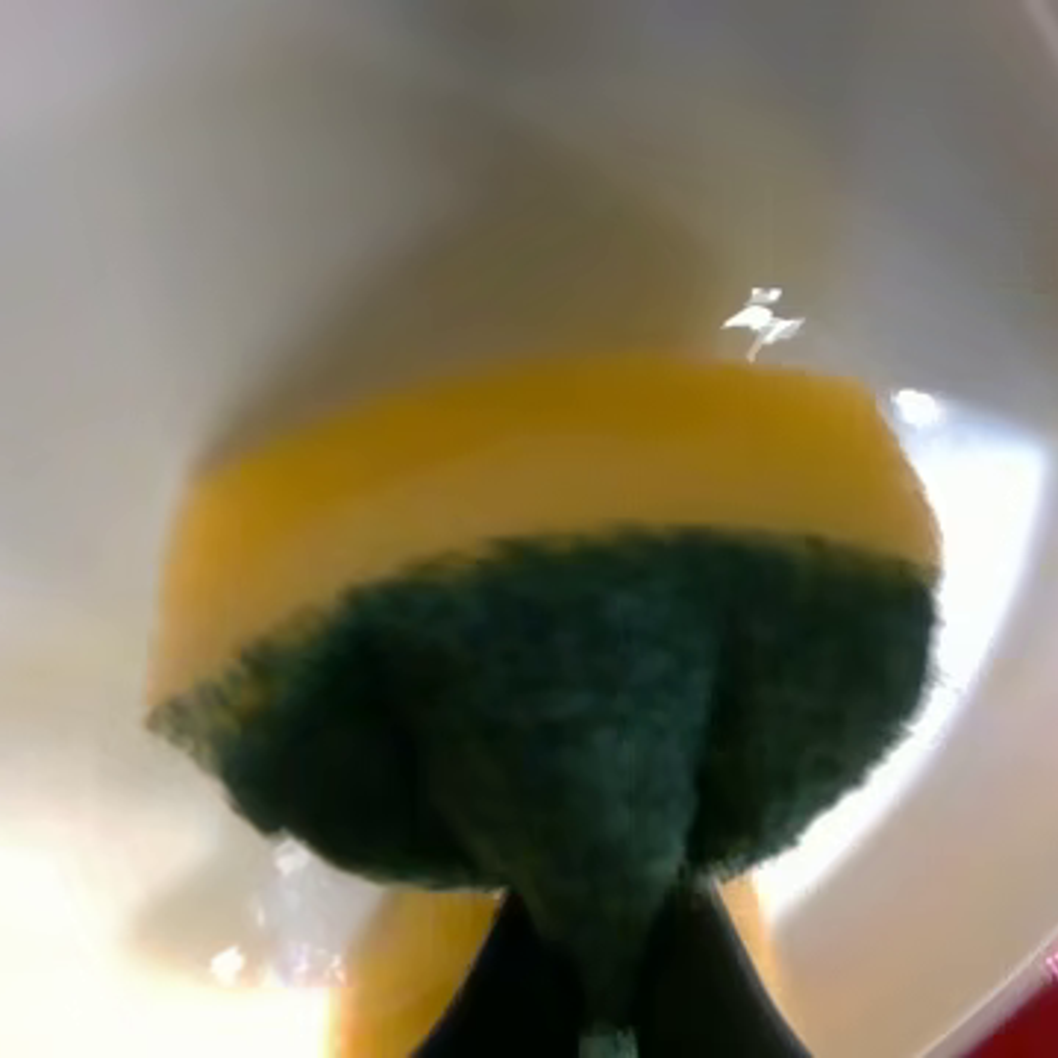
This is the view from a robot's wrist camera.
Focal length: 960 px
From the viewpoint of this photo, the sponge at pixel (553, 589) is 6.6cm away.
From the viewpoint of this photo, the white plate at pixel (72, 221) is 6.7cm away.
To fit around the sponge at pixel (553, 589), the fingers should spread 5.8cm.
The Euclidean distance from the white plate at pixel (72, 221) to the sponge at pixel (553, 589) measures 4.3cm.
